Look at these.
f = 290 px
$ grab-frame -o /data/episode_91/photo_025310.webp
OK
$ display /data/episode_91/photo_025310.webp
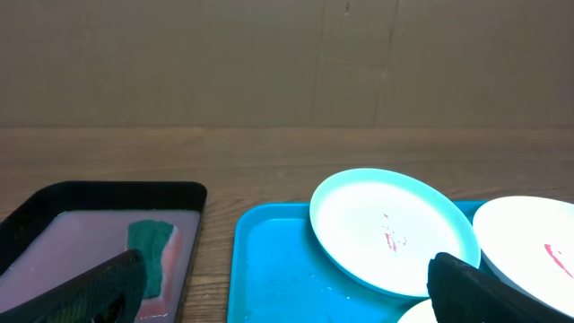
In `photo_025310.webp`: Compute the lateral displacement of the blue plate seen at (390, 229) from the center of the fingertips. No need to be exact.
Right 12 cm.
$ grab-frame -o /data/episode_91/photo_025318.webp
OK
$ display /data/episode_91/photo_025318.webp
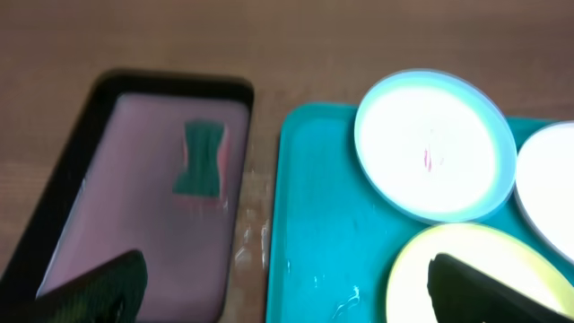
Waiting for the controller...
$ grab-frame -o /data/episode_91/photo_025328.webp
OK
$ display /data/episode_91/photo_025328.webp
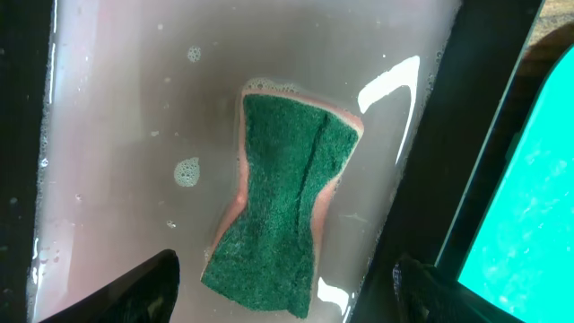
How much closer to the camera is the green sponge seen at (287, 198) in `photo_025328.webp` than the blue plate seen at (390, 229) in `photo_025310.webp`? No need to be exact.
21 cm.
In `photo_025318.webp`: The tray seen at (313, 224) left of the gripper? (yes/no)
No.
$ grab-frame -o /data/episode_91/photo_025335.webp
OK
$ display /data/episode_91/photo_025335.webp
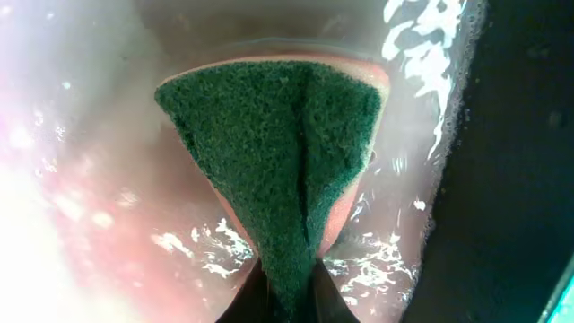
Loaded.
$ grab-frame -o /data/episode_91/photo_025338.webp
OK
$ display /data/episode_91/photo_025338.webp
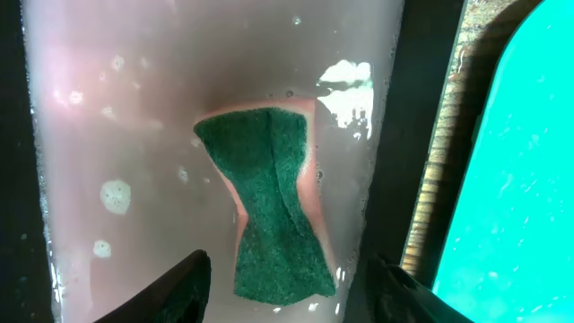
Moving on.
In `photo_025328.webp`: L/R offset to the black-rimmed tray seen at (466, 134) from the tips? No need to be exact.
Right 7 cm.
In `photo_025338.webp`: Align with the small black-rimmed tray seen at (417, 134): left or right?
Right.
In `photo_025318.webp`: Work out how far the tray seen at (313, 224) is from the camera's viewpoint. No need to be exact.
31 cm.
